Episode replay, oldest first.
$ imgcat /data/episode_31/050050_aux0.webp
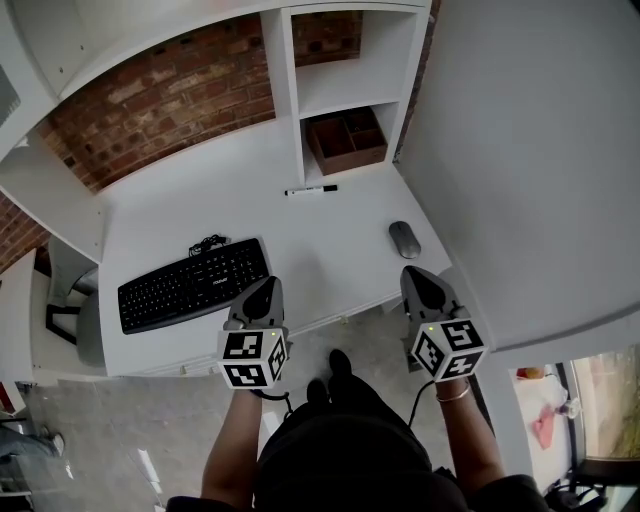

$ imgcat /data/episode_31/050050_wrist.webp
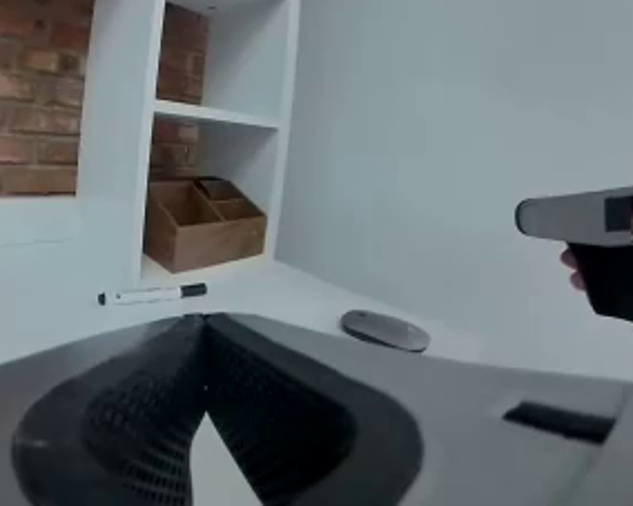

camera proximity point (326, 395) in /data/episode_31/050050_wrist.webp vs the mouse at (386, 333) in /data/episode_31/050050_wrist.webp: Point (326, 395) in /data/episode_31/050050_wrist.webp
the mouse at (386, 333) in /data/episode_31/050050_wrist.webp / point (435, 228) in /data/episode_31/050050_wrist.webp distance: 431 mm
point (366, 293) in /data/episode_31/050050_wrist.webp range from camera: 926 mm
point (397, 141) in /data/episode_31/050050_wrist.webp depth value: 808 mm
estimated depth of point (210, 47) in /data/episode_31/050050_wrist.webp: 598 mm
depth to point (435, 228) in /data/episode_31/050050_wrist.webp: 813 mm
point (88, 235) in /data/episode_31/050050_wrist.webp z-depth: 464 mm
